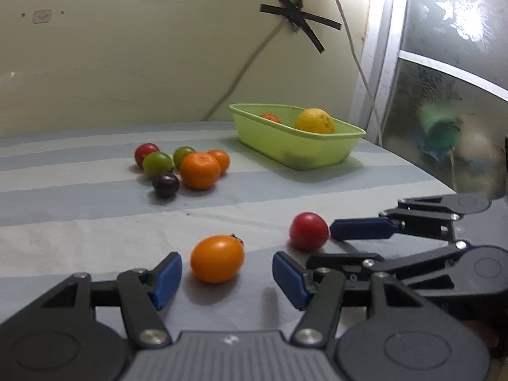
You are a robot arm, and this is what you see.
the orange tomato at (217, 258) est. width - 3.3 cm
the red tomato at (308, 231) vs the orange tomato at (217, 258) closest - the orange tomato
